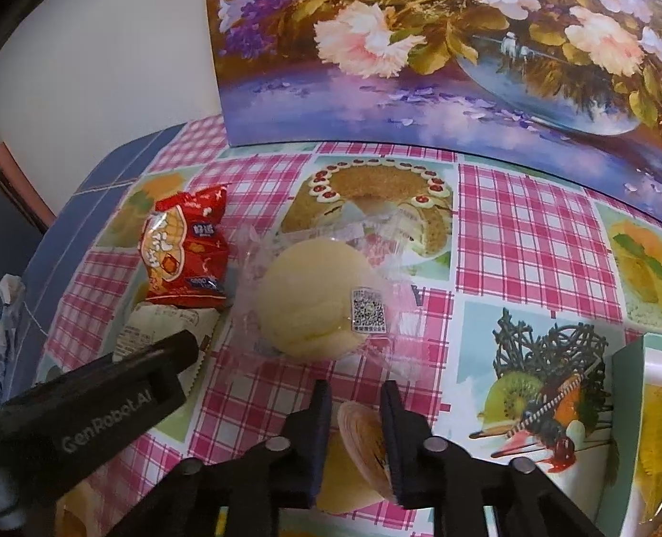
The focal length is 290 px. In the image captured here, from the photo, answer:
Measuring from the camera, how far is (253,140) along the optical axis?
282 millimetres

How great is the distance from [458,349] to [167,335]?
15.8 cm

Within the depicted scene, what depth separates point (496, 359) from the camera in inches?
4.93

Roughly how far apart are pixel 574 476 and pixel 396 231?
0.587 feet

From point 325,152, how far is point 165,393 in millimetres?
230

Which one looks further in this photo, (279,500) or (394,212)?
(394,212)

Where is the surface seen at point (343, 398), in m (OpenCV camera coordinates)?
(0.006, 0.062, 0.130)

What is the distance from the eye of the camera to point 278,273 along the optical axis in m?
0.13

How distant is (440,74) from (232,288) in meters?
0.22

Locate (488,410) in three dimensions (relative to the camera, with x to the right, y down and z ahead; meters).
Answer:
(0.074, 0.065, 0.112)

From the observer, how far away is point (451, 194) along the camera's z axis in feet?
0.64

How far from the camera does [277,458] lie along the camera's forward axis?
6.4cm

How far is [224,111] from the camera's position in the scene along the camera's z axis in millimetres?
267

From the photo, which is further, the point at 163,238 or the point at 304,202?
the point at 304,202

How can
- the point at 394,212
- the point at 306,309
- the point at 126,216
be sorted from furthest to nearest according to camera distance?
1. the point at 126,216
2. the point at 394,212
3. the point at 306,309

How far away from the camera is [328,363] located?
14.2 centimetres

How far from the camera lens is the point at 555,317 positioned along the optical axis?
5.08 inches

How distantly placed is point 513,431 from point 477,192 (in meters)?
0.16

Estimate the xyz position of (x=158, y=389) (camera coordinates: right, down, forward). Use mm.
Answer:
(-56, 36, 76)

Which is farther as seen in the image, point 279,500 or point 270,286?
point 270,286

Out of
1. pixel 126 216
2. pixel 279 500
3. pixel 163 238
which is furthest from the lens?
pixel 126 216

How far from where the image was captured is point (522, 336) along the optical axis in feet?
0.42

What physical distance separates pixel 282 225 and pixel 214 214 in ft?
0.16
